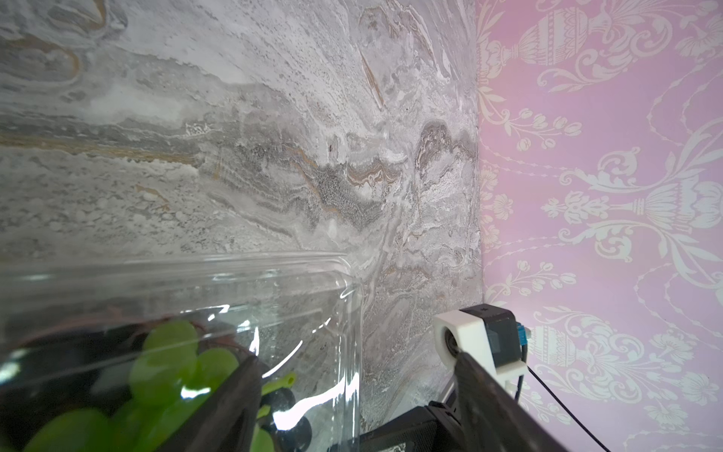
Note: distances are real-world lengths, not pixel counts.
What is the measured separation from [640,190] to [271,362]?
0.586m

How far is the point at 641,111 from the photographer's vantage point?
1.296 feet

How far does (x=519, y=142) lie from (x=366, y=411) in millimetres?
516

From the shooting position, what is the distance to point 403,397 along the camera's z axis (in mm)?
305

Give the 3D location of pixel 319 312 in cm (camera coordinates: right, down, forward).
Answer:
(-3.1, 6.8, 20.5)

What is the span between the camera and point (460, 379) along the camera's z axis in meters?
0.090

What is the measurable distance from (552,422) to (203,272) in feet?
2.520

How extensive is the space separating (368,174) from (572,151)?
439mm

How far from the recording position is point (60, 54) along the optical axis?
0.100 m

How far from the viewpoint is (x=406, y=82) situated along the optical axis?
0.951ft

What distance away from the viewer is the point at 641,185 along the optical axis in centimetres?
40.9

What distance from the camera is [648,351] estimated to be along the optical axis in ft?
1.441

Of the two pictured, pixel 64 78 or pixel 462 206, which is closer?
pixel 64 78

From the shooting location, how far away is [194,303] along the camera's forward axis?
0.451ft

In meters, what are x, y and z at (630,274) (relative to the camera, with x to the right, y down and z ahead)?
(0.468, 0.084, 0.436)

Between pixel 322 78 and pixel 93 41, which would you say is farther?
pixel 322 78

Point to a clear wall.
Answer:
(352, 312)

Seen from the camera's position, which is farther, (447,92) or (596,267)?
(596,267)
